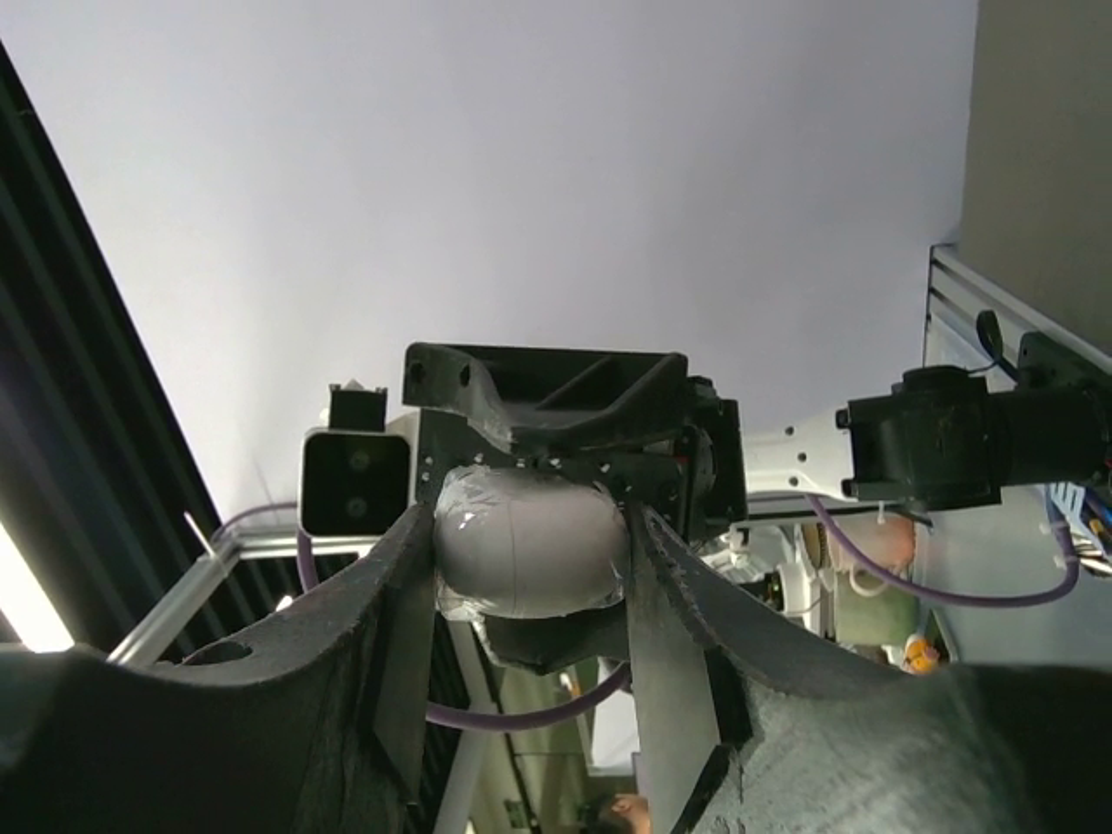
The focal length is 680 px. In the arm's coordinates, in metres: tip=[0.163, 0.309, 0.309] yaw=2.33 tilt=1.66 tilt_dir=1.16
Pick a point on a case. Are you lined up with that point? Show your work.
Case: pixel (527, 548)
Spot straight below the gripper: right of the image
Offset right in the image ≈ -0.014 m
Offset up in the image ≈ 0.009 m
Image right, in the arm's axes = (cos(yaw), sin(yaw)) = (cos(2.33), sin(2.33)) = (-0.688, 0.725)
Image up, in the arm's axes = (-sin(yaw), cos(yaw)) = (-0.725, -0.688)
Move = offset right * image right + offset up * image up = -0.014 * (-0.688, 0.725) + 0.009 * (-0.725, -0.688) = (0.003, -0.016) m
New position = tip + move = (0.163, 0.309) + (0.003, -0.016) = (0.166, 0.293) m
Distance to move = sqrt(0.003^2 + (-0.016)^2) = 0.016 m
Lined up (within 0.02 m)? 0.016 < 0.02, so yes
